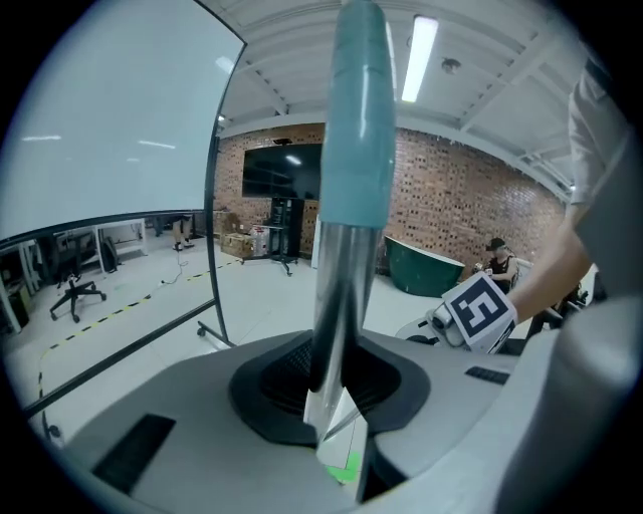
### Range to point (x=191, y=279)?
4.6 ft.

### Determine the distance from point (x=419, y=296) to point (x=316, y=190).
6.4 ft.

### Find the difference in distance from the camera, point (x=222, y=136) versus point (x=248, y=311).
4.8 ft.

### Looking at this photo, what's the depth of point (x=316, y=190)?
5.8 ft.

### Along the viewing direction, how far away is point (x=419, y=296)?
6.1 ft.

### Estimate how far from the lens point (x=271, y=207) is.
7.1 ft.

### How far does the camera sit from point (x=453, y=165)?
5.8 ft.

